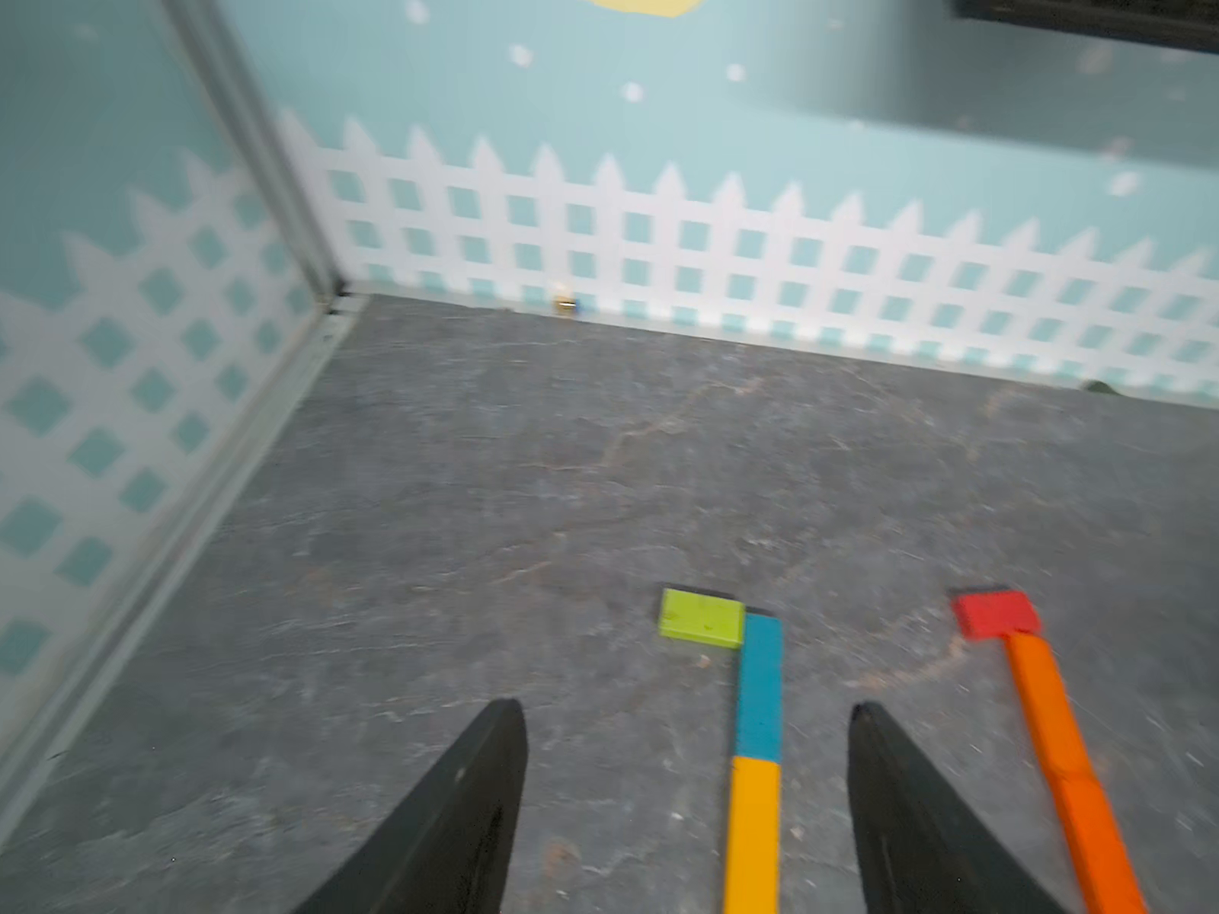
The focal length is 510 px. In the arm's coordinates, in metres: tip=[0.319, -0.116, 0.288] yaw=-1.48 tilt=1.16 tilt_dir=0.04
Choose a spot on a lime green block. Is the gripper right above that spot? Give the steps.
Lime green block: pixel (701, 618)
Where the gripper would land: (628, 840)
Offset right in the image: about 0.047 m
Offset up in the image: about 0.125 m
Image right, in the arm's axes = (cos(yaw), sin(yaw)) = (cos(-1.48), sin(-1.48)) = (0.091, -0.996)
Image up, in the arm's axes = (-sin(yaw), cos(yaw)) = (0.996, 0.091)
Move = offset right * image right + offset up * image up = 0.047 * (0.091, -0.996) + 0.125 * (0.996, 0.091) = (0.129, -0.035) m
Target = tip + move = (0.319, -0.116) + (0.129, -0.035) = (0.448, -0.151) m
Distance to move = sqrt(0.129^2 + (-0.035)^2) = 0.134 m
Lined up (within 0.02 m)? 0.134 >= 0.02, so no
